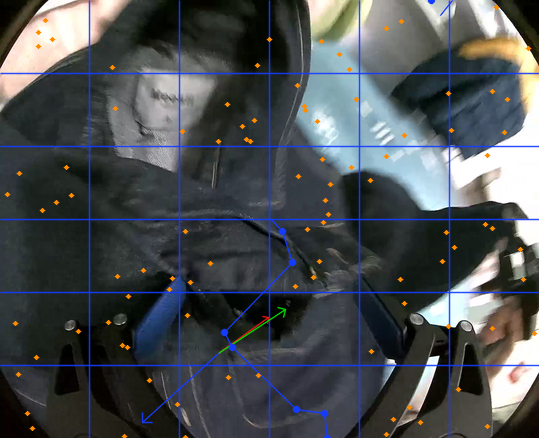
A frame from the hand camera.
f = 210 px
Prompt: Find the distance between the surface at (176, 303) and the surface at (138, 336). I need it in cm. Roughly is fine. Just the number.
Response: 3

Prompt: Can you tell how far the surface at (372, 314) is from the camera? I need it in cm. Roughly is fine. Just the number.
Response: 8

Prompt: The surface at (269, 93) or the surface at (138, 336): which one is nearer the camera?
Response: surface at (138, 336)

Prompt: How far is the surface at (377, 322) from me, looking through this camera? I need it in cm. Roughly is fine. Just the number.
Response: 7

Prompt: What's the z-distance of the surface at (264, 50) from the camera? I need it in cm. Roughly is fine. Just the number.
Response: 9

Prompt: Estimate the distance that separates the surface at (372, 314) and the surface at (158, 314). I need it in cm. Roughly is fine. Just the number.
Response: 9

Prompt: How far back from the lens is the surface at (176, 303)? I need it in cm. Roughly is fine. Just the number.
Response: 9

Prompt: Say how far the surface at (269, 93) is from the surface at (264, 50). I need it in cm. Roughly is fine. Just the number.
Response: 3

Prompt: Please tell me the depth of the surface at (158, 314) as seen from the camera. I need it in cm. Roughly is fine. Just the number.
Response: 7

